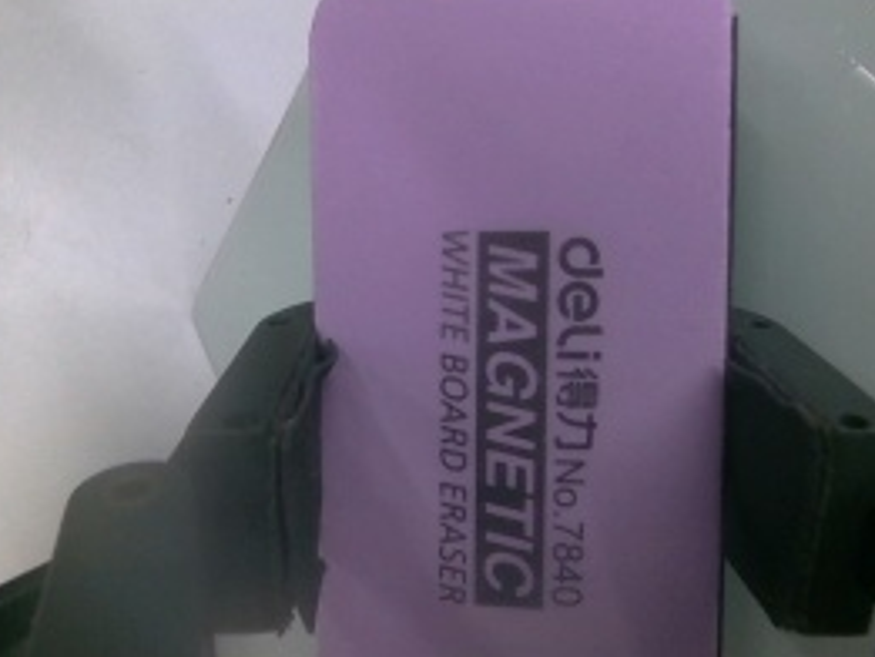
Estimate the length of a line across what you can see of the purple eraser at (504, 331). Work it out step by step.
Physical size ≈ 4.7 cm
Opposite edges: (323, 331), (722, 331)
Apparent size = 722 - 323 = 399 px
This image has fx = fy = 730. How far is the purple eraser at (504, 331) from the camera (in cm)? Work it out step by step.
Depth = focal length * physical size / apparent size = 730 * 4.7 / 399 = 8.6 cm
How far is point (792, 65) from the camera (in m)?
0.105
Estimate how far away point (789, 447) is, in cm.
7.3
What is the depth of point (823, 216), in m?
0.105
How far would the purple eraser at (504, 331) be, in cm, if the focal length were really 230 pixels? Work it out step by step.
Depth = focal length * physical size / apparent size = 230 * 4.7 / 399 = 2.7 cm
